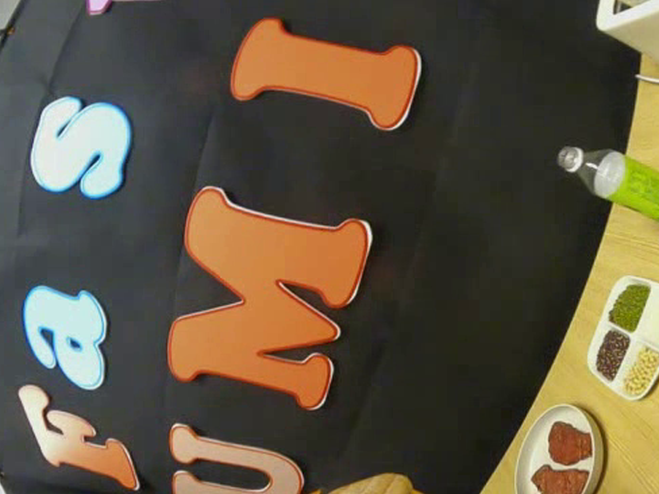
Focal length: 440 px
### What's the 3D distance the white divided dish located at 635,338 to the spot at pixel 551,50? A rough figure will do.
about 570 millimeters

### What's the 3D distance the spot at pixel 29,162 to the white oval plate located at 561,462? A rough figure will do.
about 1185 millimeters

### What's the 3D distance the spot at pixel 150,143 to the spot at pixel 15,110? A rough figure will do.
about 388 millimeters

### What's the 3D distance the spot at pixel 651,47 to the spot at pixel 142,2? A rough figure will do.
about 859 millimeters

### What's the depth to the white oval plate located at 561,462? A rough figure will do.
about 551 millimeters

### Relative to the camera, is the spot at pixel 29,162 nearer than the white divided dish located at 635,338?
no

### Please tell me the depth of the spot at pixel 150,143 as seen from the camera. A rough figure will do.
about 705 millimeters

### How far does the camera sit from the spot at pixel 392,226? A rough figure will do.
about 706 millimeters

